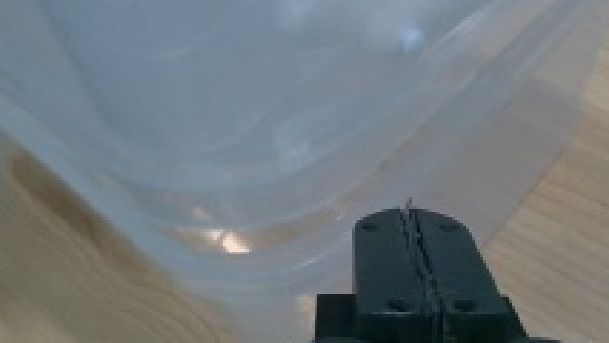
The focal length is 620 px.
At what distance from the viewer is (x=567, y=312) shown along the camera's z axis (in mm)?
211

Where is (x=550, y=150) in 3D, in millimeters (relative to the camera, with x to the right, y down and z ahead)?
(99, -9, 245)

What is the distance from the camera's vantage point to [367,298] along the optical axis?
0.275ft

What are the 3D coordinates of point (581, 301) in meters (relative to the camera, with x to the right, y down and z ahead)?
(0.100, 0.047, 0.212)

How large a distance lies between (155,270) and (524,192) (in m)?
0.152

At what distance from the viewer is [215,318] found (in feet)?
0.776

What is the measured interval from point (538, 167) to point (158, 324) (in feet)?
0.528

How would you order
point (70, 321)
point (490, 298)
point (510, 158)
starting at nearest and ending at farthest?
point (490, 298) → point (510, 158) → point (70, 321)

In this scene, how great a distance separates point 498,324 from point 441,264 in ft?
0.053

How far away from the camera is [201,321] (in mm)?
237

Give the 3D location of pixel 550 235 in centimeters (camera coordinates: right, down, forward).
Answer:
(9.5, 2.5, 23.0)

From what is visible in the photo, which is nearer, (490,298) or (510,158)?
(490,298)

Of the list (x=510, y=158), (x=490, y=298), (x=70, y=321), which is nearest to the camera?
(x=490, y=298)

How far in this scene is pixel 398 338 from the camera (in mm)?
80

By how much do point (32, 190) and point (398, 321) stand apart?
25.4cm

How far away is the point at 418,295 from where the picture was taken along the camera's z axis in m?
0.085

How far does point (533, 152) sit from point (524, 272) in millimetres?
46

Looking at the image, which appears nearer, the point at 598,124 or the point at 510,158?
the point at 510,158

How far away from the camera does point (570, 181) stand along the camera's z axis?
0.799ft

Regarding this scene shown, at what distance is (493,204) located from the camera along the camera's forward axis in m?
0.225

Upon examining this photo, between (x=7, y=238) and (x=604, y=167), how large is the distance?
256mm

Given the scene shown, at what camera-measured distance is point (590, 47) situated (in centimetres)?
22.6
